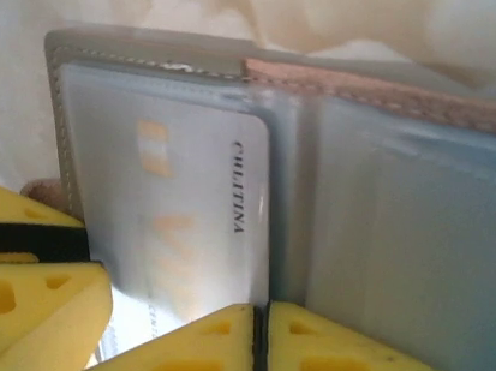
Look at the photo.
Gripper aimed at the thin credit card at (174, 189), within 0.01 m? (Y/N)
N
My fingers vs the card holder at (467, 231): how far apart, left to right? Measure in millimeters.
right 29
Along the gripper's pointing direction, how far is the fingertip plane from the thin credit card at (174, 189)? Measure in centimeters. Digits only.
1.5
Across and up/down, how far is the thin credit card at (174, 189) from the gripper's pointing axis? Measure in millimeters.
left 18 and up 23
